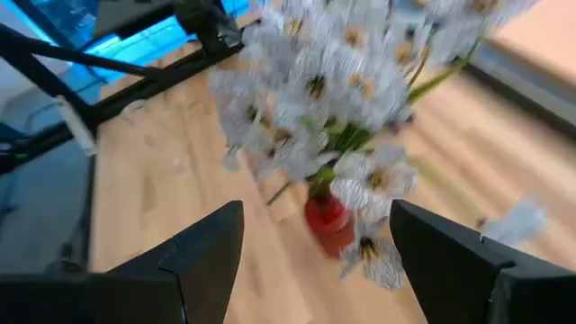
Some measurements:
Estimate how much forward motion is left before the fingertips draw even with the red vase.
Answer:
about 0.19 meters
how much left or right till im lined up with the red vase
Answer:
right by 0.03 meters
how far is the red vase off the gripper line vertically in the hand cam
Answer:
down by 0.12 meters
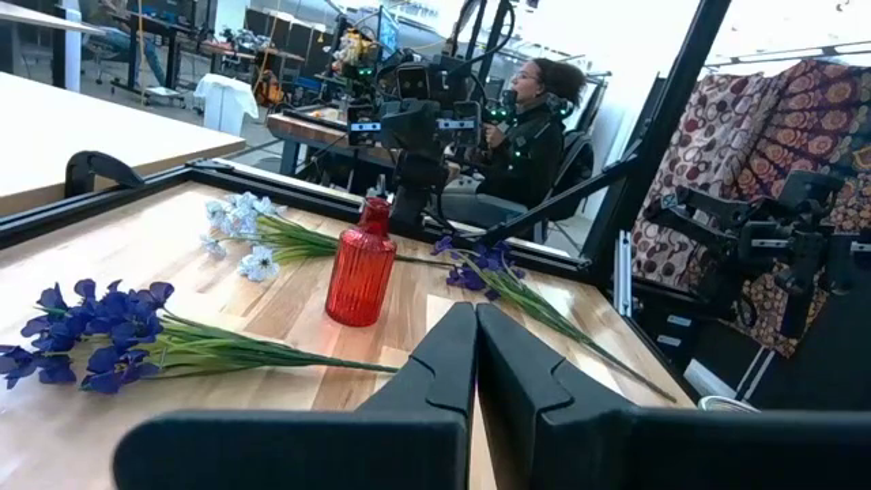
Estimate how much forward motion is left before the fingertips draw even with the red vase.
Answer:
about 0.31 meters
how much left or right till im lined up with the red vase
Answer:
left by 0.08 meters
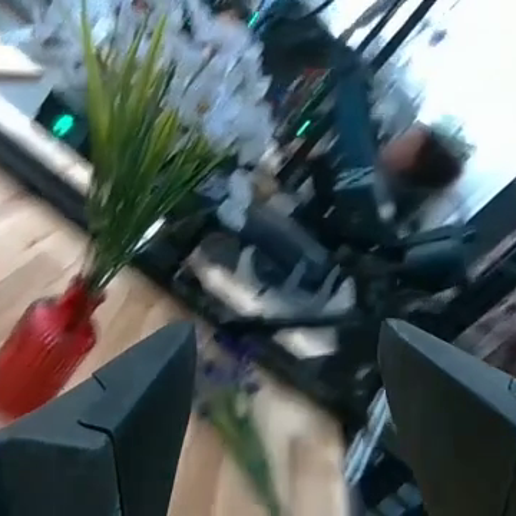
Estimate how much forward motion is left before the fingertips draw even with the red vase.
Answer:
about 0.20 meters
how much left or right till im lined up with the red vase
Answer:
left by 0.16 meters
